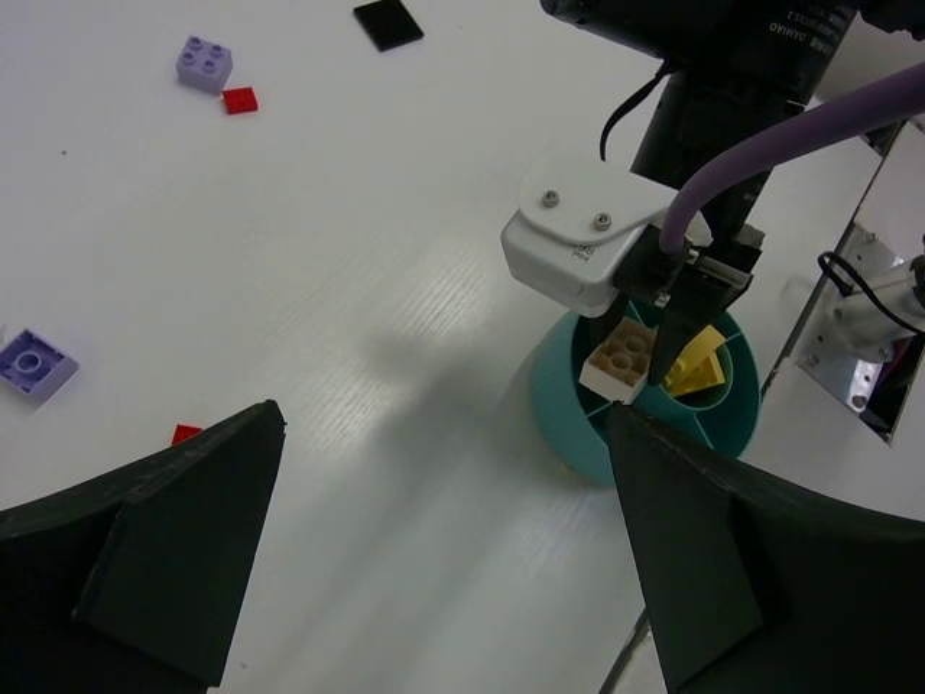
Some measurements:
### I'm trying to figure out if the red lego near (x=239, y=100) or the pale tan lego near (x=614, y=372) is closer to the camera. Which?
the pale tan lego

### Is the width of the pale tan lego near (x=614, y=372) above 6 cm?
no

